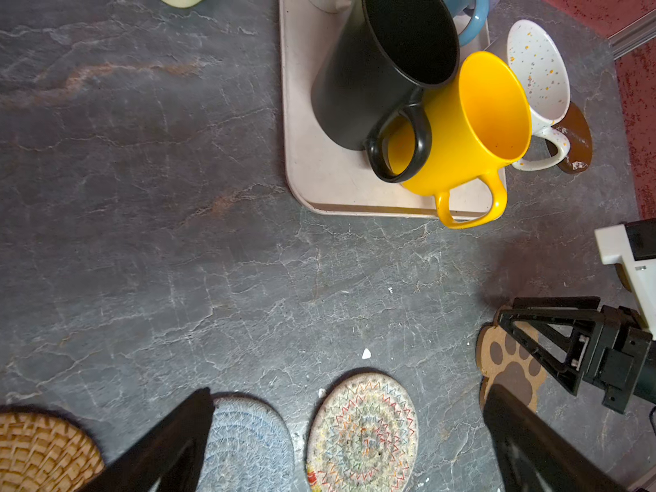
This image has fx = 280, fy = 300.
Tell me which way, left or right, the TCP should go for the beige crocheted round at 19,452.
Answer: left
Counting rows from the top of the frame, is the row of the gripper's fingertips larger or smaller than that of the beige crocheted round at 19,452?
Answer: smaller
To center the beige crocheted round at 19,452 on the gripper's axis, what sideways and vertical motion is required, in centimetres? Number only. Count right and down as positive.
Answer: [-17.6, 7.3]
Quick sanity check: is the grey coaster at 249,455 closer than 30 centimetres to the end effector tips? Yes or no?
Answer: yes
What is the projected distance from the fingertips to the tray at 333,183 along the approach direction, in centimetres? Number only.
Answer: 18.7
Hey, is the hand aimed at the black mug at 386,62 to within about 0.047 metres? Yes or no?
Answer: no
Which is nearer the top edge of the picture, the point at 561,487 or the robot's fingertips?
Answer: the robot's fingertips
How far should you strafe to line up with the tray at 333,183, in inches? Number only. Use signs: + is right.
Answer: -0.4
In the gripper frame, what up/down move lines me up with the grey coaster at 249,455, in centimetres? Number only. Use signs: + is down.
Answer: 12.4
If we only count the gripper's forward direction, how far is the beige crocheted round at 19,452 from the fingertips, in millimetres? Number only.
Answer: 27
